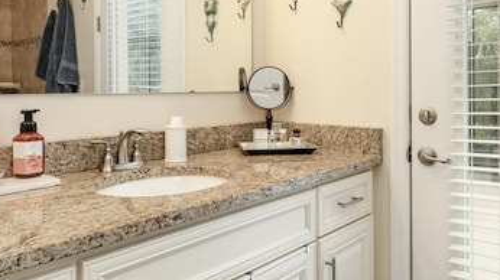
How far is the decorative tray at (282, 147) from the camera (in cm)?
153.4
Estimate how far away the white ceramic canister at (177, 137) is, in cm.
143.8
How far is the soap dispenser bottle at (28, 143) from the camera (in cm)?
110.0
